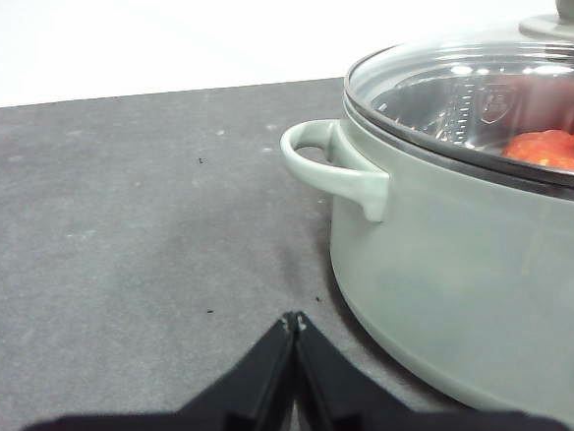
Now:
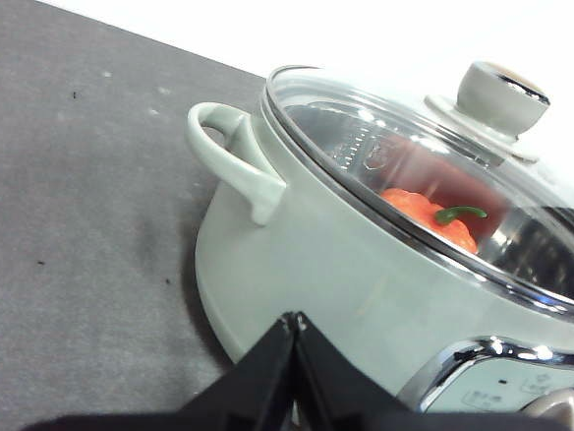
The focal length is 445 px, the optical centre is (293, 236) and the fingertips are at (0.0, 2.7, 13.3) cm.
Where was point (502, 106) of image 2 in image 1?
out of view
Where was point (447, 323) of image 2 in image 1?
out of view
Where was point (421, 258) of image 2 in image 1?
[573, 205]
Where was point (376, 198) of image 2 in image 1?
[493, 157]
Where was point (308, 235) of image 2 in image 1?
[428, 218]
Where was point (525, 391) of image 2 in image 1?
out of view
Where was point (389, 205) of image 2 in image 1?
[510, 159]
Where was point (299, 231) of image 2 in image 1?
[418, 217]
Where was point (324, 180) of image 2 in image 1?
[428, 158]
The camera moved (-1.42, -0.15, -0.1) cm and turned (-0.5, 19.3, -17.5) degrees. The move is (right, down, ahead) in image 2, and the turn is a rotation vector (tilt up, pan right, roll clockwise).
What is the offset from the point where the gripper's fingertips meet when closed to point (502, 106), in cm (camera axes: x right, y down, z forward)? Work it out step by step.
Match in image 1: out of view, so can't triangulate
Depth ≈ 22.7 cm
Right of the camera = (x - centre x) · depth / focal length = (502 - 293) · 22.7 / 445 = 10.7 cm
Down from the camera = (y - centre y) · depth / focal length = (106 - 236) · 22.7 / 445 = -6.6 cm
From the fingertips = (right, down, depth) - fingertips = (10.7, -6.6, 22.7) - (0.0, 2.7, 13.3) = (10.7, -9.3, 9.4) cm
Would closing now pinch that exact spot? no
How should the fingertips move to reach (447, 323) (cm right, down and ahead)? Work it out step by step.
Match in image 1: out of view, so can't triangulate
Depth ≈ 17.7 cm
Right of the camera = (x - centre x) · depth / focal length = (447 - 293) · 17.7 / 445 = 6.1 cm
Down from the camera = (y - centre y) · depth / focal length = (323 - 236) · 17.7 / 445 = 3.5 cm
From the fingertips = (right, down, depth) - fingertips = (6.1, 3.5, 17.7) - (0.0, 2.7, 13.3) = (6.1, 0.8, 4.4) cm
Would closing now pinch that exact spot? no
